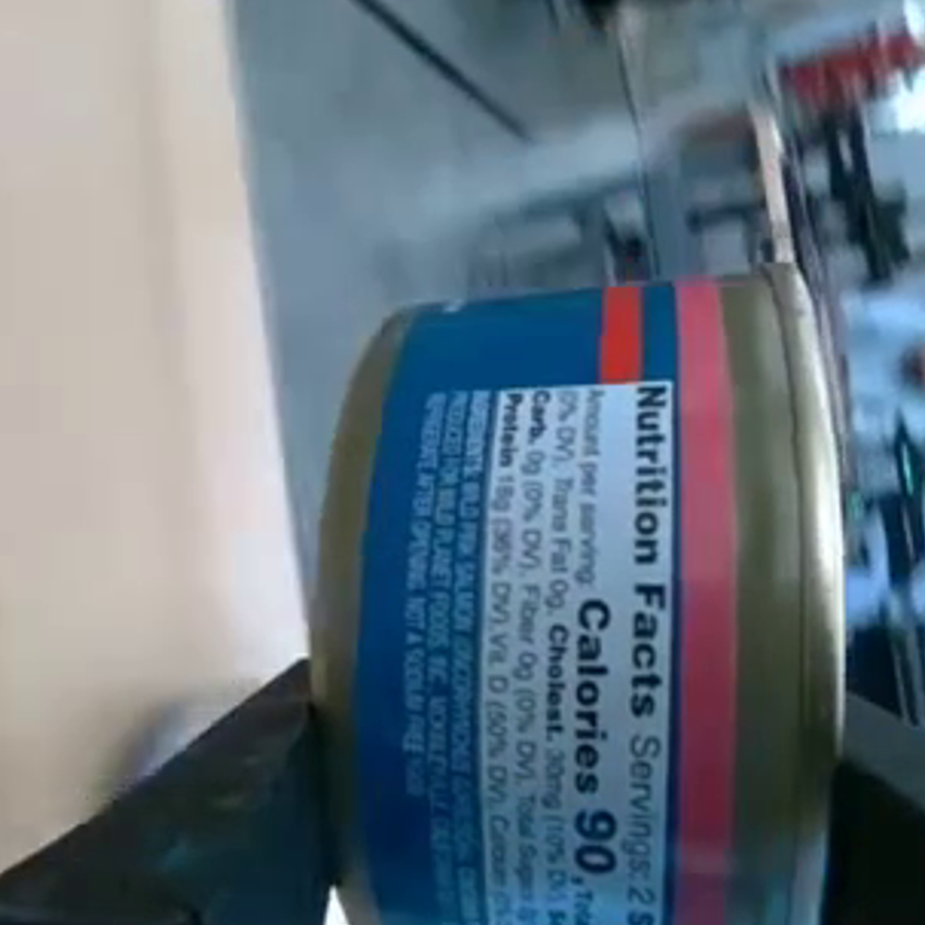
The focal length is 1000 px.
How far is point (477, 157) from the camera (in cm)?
282.0
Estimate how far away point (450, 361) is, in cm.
9.4
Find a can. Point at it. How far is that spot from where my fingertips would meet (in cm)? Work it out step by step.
Where the fingertips would meet: pixel (522, 714), depth ~ 10.9 cm
Can: pixel (584, 578), depth ~ 8.2 cm
Forward = object depth - fingertip depth = 8.2 - 10.9 = -2.7 cm
Right of the fingertips ~ 0.2 cm
Down from the fingertips ~ -1.6 cm
Distance = sqrt(forward**2 + right**2 + down**2) = sqrt((-2.7)**2 + 0.2**2 + (-1.6)**2) = 3.1 cm
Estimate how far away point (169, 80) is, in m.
0.308
